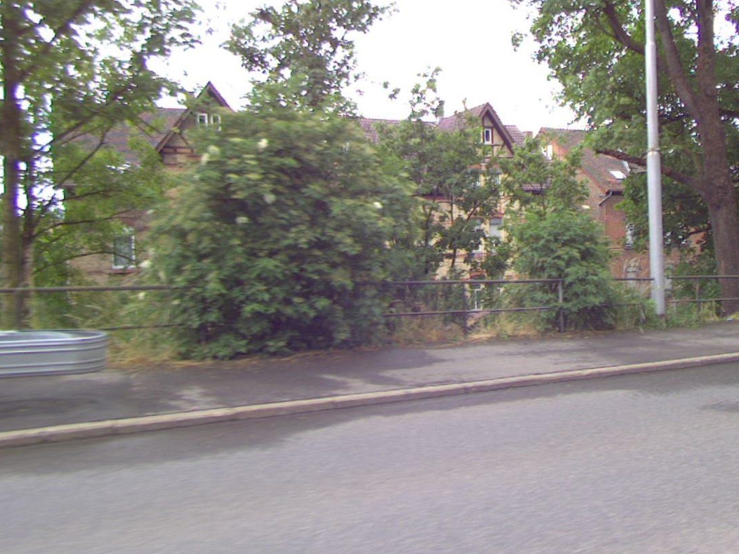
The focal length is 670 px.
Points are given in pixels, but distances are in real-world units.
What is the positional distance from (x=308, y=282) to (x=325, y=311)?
47 centimetres

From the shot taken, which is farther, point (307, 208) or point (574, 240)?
point (574, 240)

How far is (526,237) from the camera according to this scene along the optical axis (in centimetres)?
1205

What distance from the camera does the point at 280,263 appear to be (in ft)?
28.5

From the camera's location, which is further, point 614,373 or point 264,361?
point 264,361

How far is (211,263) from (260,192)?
3.45 ft

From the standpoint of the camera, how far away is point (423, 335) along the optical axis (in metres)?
10.0

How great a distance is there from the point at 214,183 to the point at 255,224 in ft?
2.32

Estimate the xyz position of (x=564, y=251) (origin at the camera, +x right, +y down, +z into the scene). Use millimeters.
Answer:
(3363, -422, 11337)

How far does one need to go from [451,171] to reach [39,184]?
1138cm

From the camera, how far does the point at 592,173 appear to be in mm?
42963

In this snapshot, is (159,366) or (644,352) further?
(644,352)

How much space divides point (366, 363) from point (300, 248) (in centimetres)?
180

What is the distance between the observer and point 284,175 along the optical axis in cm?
888

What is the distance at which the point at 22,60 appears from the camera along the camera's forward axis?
9.47 m

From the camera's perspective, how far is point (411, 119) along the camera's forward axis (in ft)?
76.4

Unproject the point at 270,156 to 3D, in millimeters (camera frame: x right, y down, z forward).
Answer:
(-1265, -1488, 8644)

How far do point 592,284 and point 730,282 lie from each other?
5222 mm

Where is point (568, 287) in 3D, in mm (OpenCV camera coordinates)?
(3418, 179, 11349)

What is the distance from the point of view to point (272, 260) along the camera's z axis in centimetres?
867

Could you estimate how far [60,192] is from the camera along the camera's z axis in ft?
54.5

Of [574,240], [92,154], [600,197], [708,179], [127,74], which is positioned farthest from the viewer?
[600,197]

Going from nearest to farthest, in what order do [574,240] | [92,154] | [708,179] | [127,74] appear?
1. [127,74]
2. [574,240]
3. [708,179]
4. [92,154]
